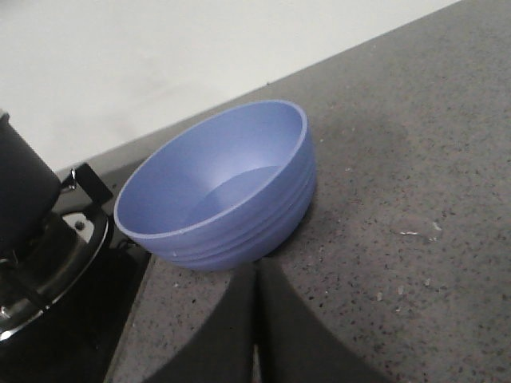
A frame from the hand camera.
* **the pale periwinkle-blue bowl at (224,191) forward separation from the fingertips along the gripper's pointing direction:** 21.8 centimetres
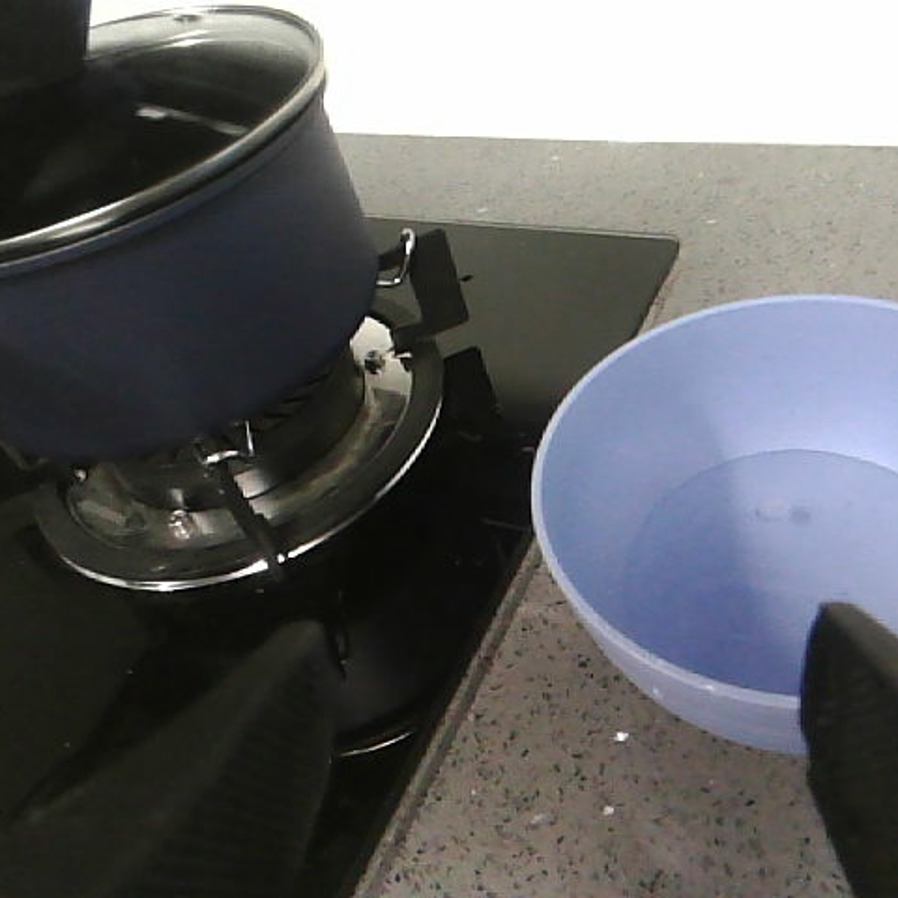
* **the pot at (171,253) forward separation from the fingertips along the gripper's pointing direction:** 17.3 centimetres
